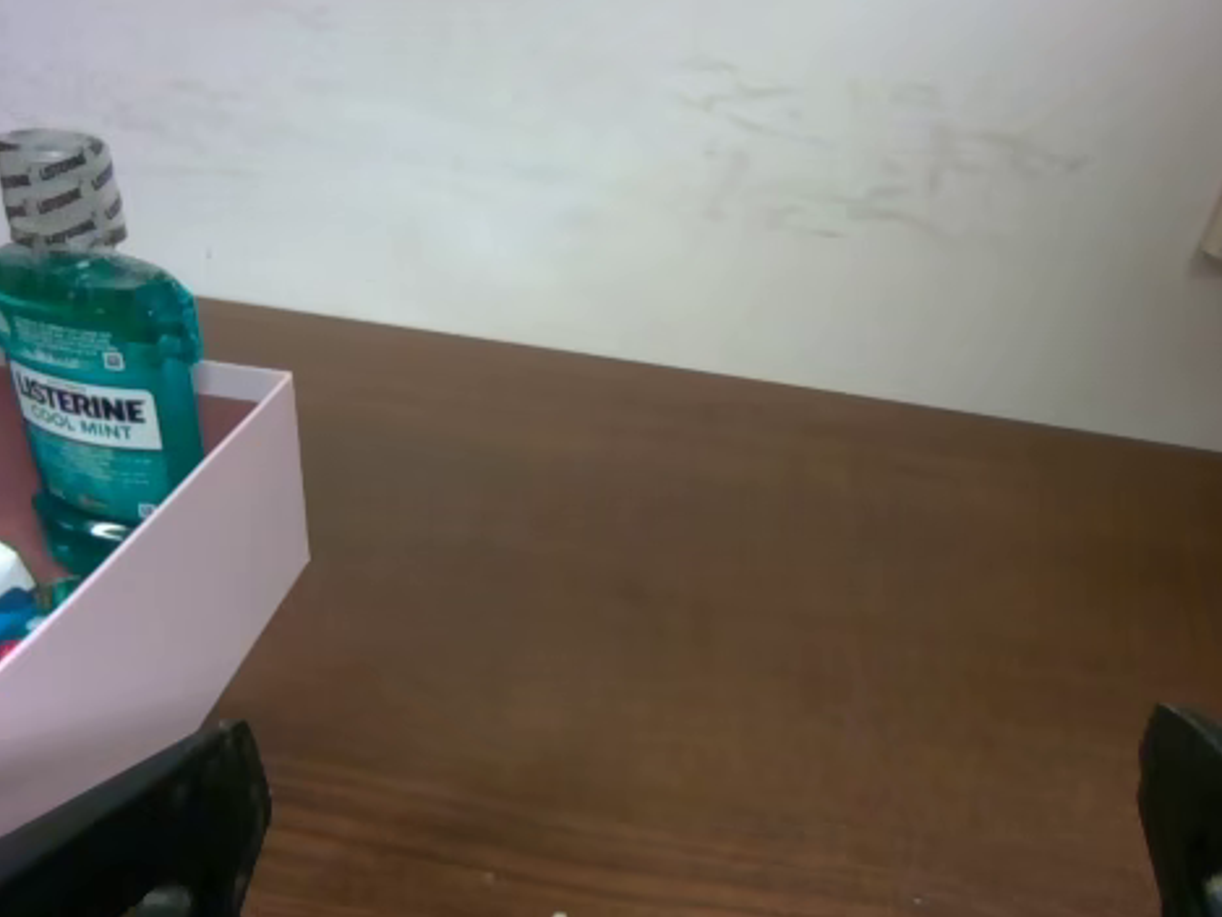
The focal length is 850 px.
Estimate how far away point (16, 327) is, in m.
0.29
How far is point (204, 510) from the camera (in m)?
0.28
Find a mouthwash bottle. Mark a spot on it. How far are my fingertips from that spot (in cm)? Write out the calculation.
Where the fingertips would meet: at (669, 765), depth ≈ 9.5 cm
Mouthwash bottle: at (90, 314), depth ≈ 28.3 cm
Forward = object depth - fingertip depth = 28.3 - 9.5 = 18.8 cm
Right of the fingertips ≈ -19.6 cm
Down from the fingertips ≈ -8.2 cm
Total distance = sqrt(forward^2 + right^2 + down^2) = sqrt(18.8^2 + (-19.6)^2 + (-8.2)^2) = 28.4 cm
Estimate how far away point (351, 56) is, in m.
0.54
